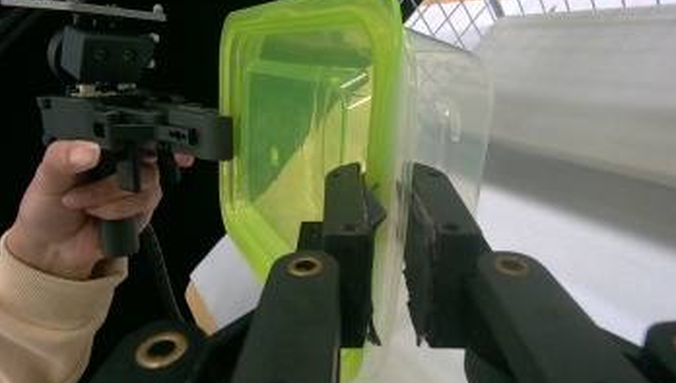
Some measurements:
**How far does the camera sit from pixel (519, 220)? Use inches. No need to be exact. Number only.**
12

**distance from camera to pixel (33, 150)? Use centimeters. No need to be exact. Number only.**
101

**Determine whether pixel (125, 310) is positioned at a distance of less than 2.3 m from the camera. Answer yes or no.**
yes

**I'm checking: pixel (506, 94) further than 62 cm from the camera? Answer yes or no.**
no

